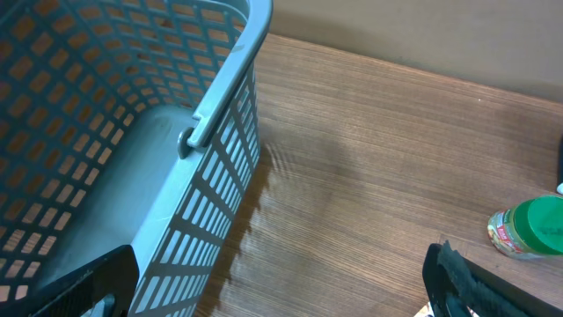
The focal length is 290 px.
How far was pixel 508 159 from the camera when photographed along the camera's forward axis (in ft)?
1.45

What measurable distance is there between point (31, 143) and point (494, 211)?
0.64 meters

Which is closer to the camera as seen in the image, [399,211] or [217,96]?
[217,96]

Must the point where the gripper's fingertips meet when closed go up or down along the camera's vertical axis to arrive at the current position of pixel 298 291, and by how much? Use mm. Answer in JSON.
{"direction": "down", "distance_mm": 149}

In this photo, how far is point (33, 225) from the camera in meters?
0.40

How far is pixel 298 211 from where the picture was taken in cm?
44.0

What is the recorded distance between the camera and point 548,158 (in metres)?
0.44

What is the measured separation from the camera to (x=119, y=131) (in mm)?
509

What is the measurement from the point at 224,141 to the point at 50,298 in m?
0.20

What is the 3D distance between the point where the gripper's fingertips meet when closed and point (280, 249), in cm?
34.0

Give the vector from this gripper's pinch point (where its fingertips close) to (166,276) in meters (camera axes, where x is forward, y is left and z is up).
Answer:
(0.134, 0.092, -0.061)

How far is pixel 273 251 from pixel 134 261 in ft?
1.13

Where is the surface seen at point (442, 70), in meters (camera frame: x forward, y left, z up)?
(0.515, -0.292, 0.162)

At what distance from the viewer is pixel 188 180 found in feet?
0.58

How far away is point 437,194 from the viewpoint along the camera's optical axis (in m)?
0.43

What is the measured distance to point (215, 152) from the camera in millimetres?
246

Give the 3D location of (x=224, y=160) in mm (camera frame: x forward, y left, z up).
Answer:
(277, 56, -1)

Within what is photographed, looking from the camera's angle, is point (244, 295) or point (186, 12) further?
point (244, 295)

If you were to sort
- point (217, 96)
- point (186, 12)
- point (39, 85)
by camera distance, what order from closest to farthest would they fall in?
point (217, 96) → point (186, 12) → point (39, 85)

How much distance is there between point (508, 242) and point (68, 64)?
619 mm

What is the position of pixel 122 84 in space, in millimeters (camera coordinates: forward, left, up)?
(459, 259, 120)

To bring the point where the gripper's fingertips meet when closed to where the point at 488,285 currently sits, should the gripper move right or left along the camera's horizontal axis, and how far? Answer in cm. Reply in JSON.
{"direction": "right", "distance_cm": 5.0}

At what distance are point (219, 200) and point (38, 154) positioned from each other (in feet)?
0.88

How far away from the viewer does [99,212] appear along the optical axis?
0.45 m

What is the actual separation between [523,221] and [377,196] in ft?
0.57

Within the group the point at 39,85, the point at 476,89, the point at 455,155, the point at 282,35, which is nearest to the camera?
the point at 39,85

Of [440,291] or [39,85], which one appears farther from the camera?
[39,85]
